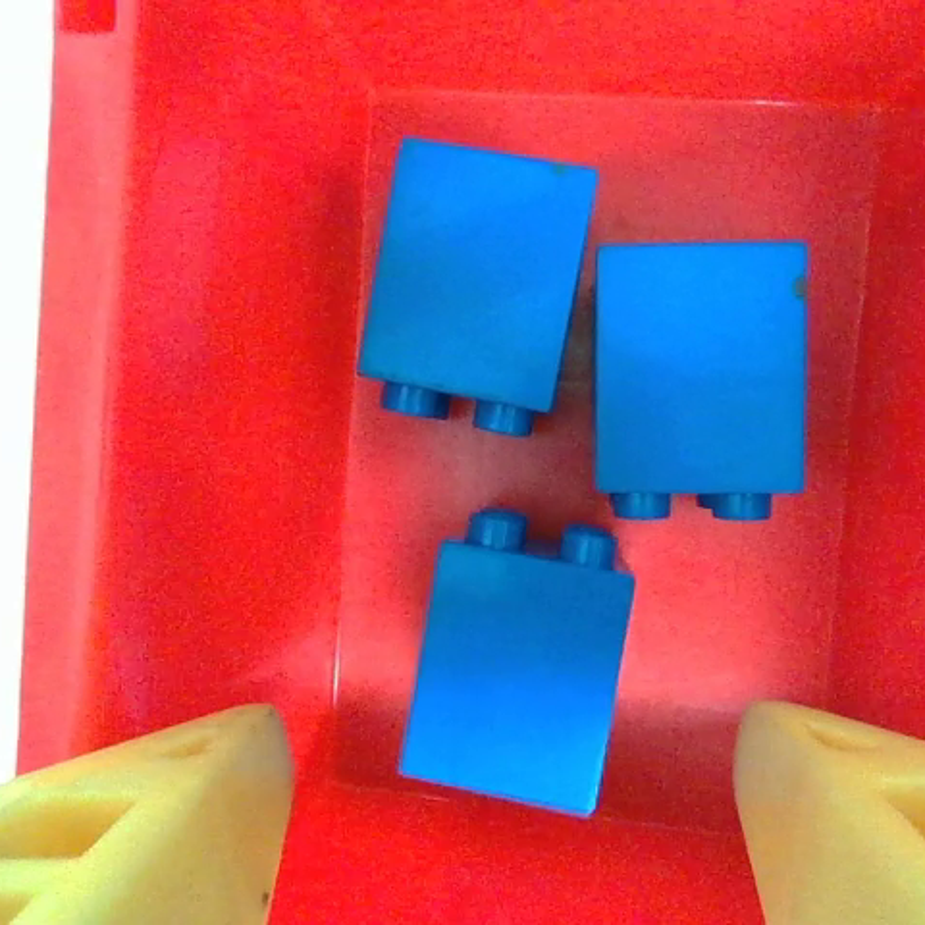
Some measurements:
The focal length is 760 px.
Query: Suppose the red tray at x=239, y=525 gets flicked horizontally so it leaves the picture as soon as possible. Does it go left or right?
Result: Left.
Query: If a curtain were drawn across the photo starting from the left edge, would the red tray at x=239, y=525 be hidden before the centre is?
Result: Yes.
